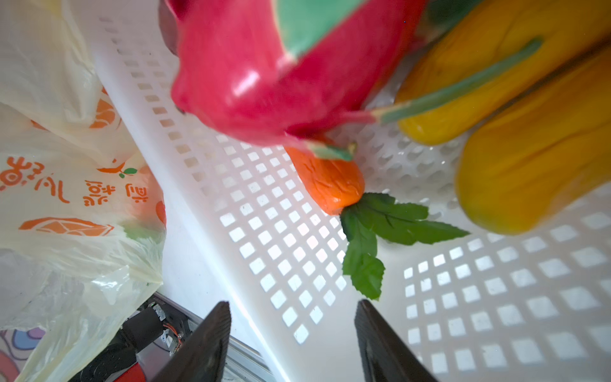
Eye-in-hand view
1. Need depth of the pink fruit at pixel (251, 83) from the camera.
Close to 6.7 cm.
2. Give me the in-plane correction for aiming the gripper at the pink fruit at pixel (251, 83).
Correction is 1.2 cm left and 8.5 cm up.
